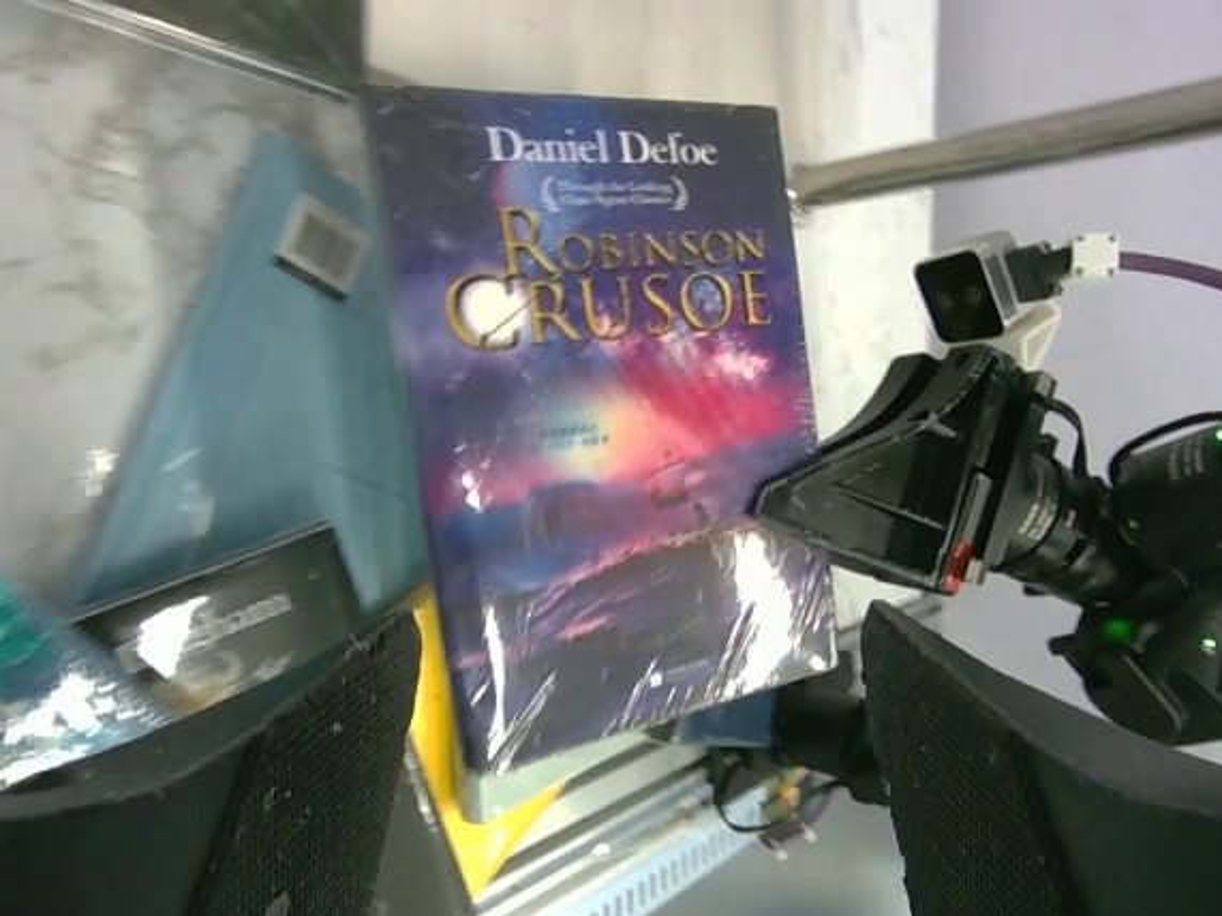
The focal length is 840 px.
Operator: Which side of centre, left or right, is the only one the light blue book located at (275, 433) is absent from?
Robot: right
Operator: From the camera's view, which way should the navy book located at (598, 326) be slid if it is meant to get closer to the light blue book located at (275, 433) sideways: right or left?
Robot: left
